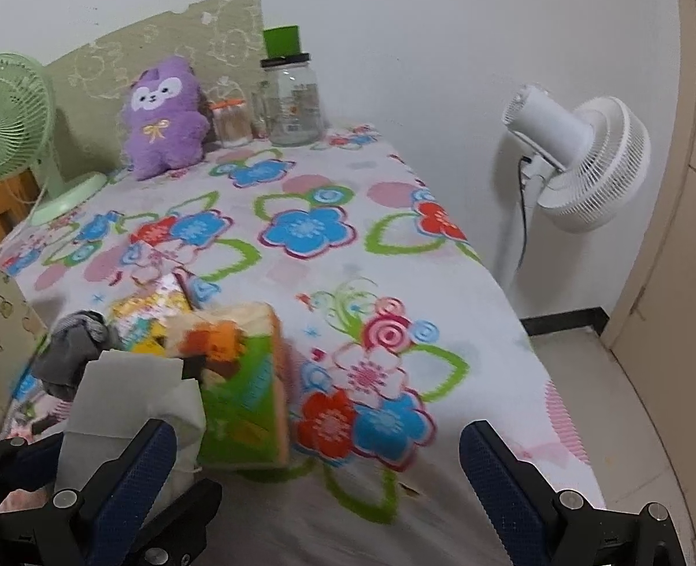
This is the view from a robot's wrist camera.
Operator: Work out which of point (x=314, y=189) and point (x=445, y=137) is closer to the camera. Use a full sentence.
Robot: Between point (x=314, y=189) and point (x=445, y=137), the one more in the foreground is point (x=314, y=189).
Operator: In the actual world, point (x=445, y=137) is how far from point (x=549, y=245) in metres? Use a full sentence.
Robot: The vector from point (x=445, y=137) to point (x=549, y=245) has a length of 0.460 m.
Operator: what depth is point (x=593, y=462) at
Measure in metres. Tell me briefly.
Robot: Looking through the camera, point (x=593, y=462) is about 0.755 m away.
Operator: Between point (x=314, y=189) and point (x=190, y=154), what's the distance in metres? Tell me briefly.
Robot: Between point (x=314, y=189) and point (x=190, y=154), the distance is 0.262 m.
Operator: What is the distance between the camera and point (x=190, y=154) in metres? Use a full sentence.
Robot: Relative to the camera, point (x=190, y=154) sits at a depth of 0.491 m.
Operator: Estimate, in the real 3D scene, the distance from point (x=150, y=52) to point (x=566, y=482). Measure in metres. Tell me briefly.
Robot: The straight-line distance between point (x=150, y=52) and point (x=566, y=482) is 0.778 m.
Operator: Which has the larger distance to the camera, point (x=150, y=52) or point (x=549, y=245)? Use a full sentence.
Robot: In terms of distance to the camera, between point (x=150, y=52) and point (x=549, y=245) the larger belongs to point (x=549, y=245).
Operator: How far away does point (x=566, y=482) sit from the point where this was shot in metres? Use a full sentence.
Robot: Relative to the camera, point (x=566, y=482) sits at a depth of 0.123 m.
